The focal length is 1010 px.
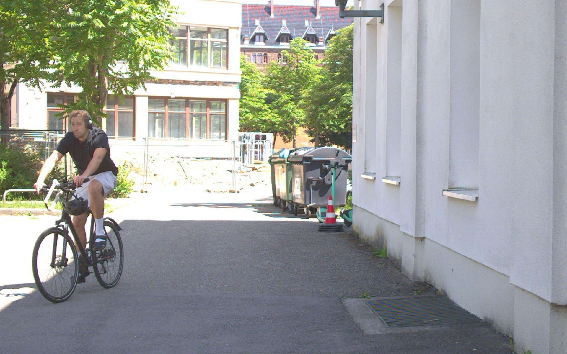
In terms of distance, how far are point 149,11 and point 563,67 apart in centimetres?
2229

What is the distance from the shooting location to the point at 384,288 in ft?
34.3

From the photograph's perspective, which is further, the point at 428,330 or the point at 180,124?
the point at 180,124

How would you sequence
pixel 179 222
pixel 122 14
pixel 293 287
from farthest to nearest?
pixel 122 14 → pixel 179 222 → pixel 293 287

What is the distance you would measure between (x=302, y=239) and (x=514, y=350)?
8.88 meters

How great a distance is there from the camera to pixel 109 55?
2813 cm

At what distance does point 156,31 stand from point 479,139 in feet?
63.4

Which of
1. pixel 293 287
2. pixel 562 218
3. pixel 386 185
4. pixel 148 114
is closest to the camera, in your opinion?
pixel 562 218

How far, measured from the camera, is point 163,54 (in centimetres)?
2614

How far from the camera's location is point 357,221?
18081 millimetres

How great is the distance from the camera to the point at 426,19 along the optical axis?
10514 millimetres

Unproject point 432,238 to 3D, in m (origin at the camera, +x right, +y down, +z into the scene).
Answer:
(1.57, 0.67, 10.56)

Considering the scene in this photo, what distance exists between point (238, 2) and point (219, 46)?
9.29 ft

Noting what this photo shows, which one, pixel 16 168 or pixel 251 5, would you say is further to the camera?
pixel 251 5

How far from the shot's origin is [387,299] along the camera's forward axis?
9743mm

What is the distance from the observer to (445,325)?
27.5ft

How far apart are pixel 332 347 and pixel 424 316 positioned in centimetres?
159

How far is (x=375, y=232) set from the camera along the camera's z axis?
15.0 metres

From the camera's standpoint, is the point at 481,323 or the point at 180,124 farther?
the point at 180,124

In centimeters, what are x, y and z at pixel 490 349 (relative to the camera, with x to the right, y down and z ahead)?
(150, 126, 727)

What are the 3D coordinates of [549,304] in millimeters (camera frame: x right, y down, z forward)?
(1672, 814, 6323)

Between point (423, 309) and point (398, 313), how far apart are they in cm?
24

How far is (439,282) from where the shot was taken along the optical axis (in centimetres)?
1027
